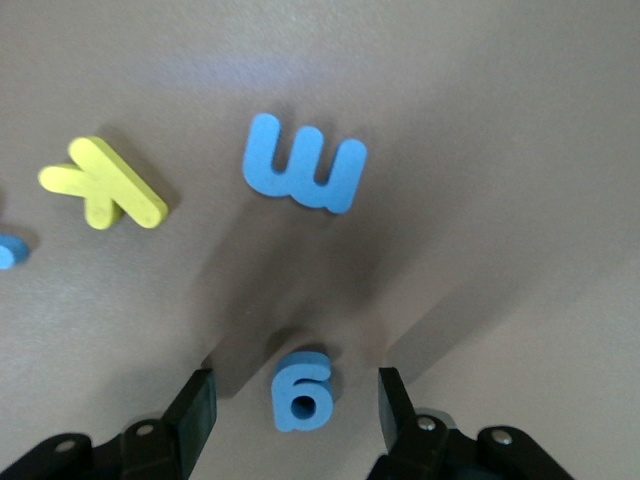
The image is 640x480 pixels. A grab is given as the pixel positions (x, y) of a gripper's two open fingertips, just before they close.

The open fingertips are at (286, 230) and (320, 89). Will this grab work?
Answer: Yes

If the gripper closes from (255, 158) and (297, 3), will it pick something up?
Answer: No

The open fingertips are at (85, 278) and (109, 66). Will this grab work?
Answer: Yes

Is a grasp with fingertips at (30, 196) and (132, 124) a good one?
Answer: Yes

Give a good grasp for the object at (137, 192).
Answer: [[58, 222], [163, 161]]

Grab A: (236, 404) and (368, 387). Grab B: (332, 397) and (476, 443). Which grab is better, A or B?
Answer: A

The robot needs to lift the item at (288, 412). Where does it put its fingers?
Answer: [[245, 389], [358, 383]]

